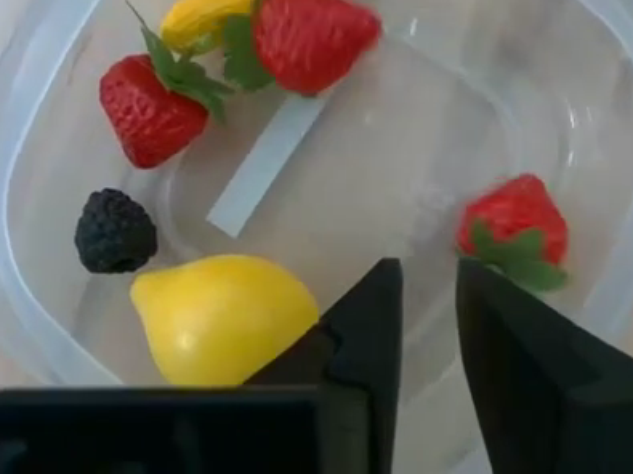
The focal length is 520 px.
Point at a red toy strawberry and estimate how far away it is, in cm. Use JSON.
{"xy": [512, 234], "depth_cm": 16.3}
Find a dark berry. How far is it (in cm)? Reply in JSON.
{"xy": [116, 232], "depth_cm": 15.6}
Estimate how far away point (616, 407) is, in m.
0.05
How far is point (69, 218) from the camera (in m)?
0.18
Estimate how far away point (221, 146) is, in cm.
18.0
